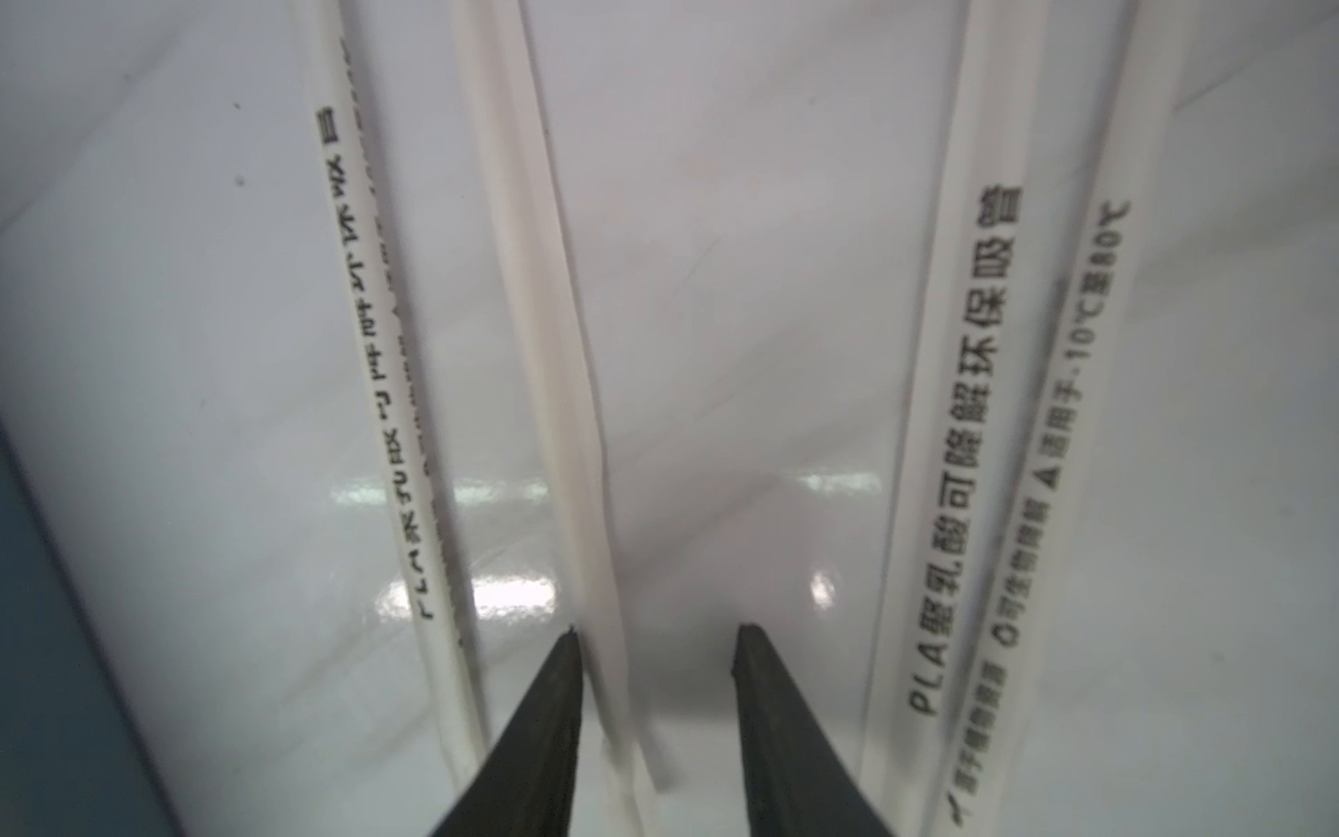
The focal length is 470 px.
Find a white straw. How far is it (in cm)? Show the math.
Location: (1029, 573)
Endpoints: (1037, 411), (1097, 427)
Size in pixels = sqrt((1097 - 1037)**2 + (427 - 411)**2) = 62 px
Actual size ~ 1.1 cm
Depth = focal length * actual size / size in pixels = 470 * 1.1 / 62 = 8.3 cm
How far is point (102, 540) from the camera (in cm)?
10.1
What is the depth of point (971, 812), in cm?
9.7
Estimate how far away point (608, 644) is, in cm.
9.7
